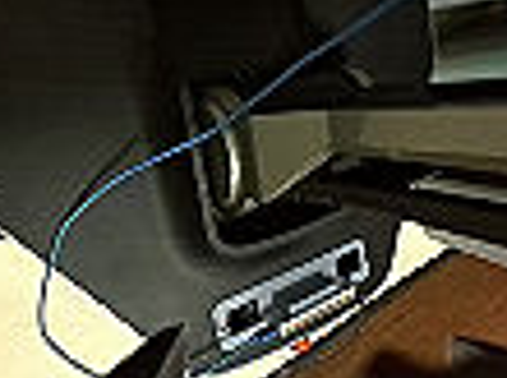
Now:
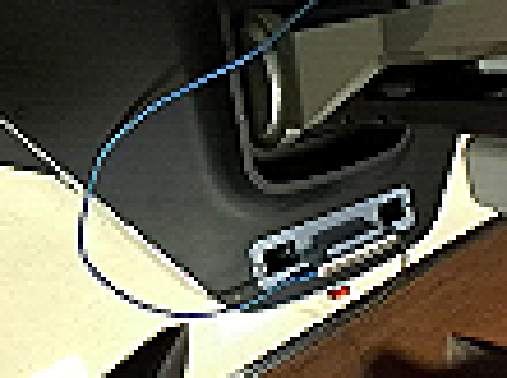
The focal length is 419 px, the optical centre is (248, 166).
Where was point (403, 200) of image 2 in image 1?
[359, 251]
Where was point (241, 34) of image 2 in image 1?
[201, 108]
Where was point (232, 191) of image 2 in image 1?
[195, 257]
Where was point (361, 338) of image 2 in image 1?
[327, 376]
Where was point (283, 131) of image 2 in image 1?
[242, 202]
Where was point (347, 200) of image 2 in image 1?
[307, 255]
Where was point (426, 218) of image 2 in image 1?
[380, 269]
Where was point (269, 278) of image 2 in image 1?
[233, 338]
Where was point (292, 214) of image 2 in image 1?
[253, 273]
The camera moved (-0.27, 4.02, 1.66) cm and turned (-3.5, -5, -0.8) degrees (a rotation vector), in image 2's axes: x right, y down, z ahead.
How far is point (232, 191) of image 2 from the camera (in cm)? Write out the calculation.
Same point in image 1: (195, 257)
Lens distortion: small
With the camera's turn undone = (195, 257) rotated by (3.5, 5, 0.8) degrees = (231, 229)
Disparity in y = 229 - 191 = 38 px
Pixels from centre = 229 - 166 = 63 px
Depth = (focal length * move down - pixels from centre * move ahead) / disparity = (419 * 4.02 - 63 * 1.66) / 38 = (1684.38 - 104.58) / 38 = 1579.8 / 38 = 41.6 cm
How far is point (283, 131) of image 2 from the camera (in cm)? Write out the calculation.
Same point in image 1: (242, 202)
Lens distortion: small
With the camera's turn undone = (242, 202) rotated by (3.5, 5, 0.8) degrees = (278, 177)
Disparity in y = 177 - 131 = 46 px
Pixels from centre = 177 - 166 = 11 px
Depth = (focal length * move down - pixels from centre * move ahead) / disparity = (419 * 4.02 - 11 * 1.66) / 46 = (1684.38 - 18.26) / 46 = 1666.12 / 46 = 36.2 cm
